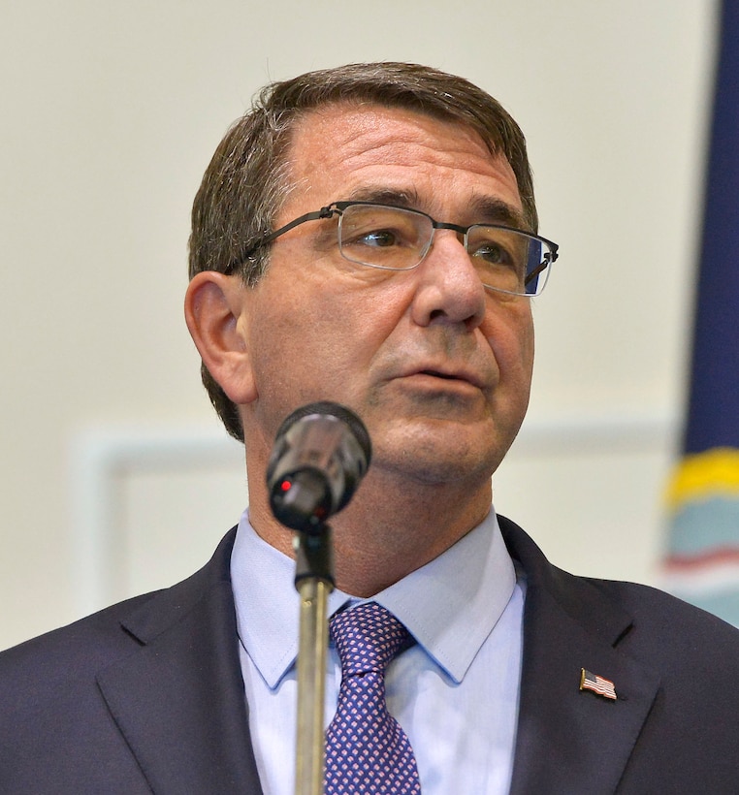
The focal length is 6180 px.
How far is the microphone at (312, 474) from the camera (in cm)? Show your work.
Edge pixels: (316, 402), (316, 529)
Actual size across the view ≈ 6.1 cm
Size in pixels = 529 - 402 = 127 px
Distance from the camera = focal length · actual size / size in pixels = 6180 · 6.1 / 127 = 296.8 cm
